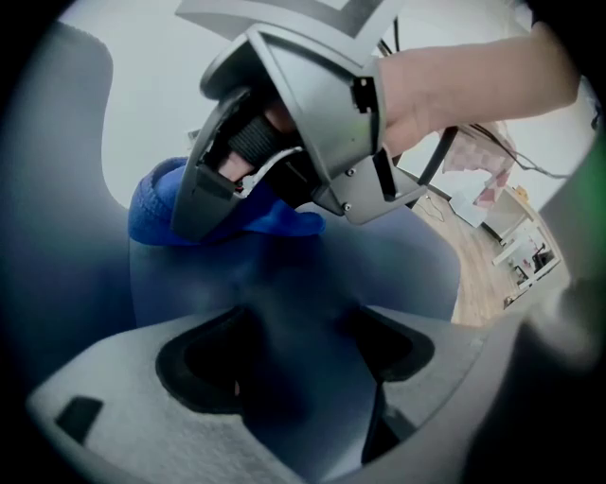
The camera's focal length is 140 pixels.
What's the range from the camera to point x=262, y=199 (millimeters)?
122 millimeters, roughly.
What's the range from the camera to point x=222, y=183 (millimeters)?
70 millimeters, roughly.
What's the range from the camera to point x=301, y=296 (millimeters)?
114 millimeters, roughly.
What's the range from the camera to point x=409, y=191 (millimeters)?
97 millimeters, roughly.
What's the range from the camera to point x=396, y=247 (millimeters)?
151 millimeters, roughly.
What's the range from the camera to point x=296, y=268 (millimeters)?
129 millimeters, roughly.
